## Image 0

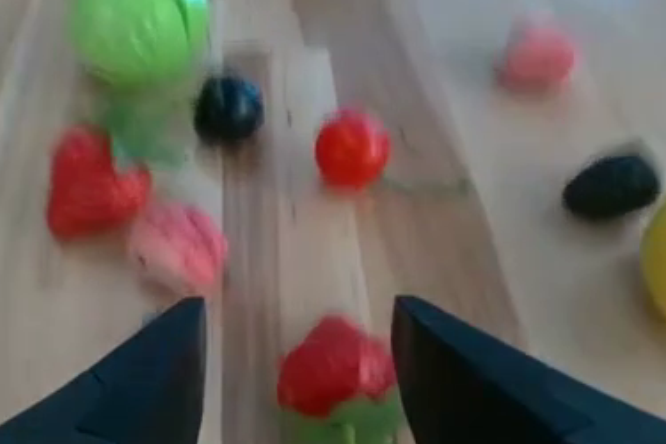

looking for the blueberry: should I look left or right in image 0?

right

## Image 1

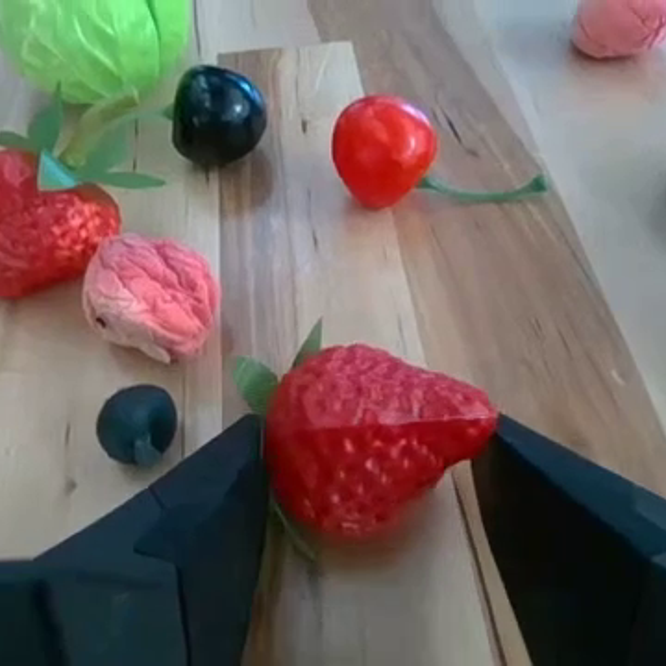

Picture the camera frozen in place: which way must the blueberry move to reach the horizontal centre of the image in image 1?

right

